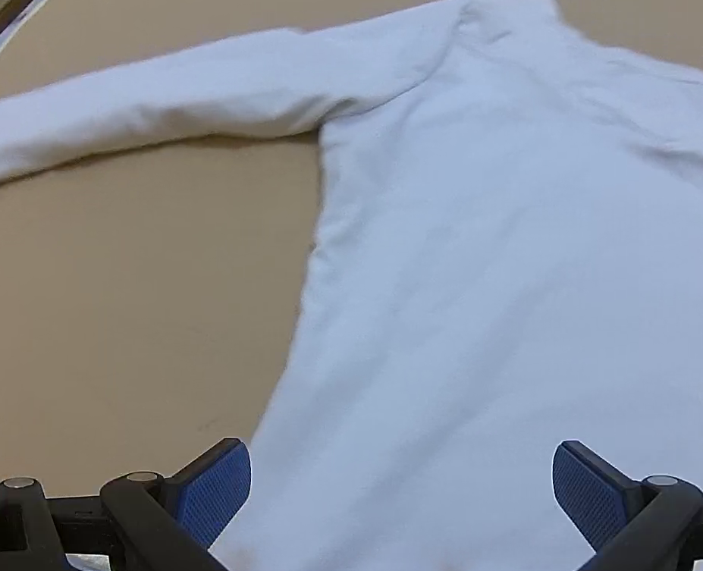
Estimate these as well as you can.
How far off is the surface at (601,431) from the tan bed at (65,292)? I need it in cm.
32.5 cm.
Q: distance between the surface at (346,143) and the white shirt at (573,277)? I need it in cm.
16.2 cm.
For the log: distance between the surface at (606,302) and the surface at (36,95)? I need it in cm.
44.7 cm.
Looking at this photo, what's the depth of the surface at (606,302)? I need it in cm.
30.5 cm.
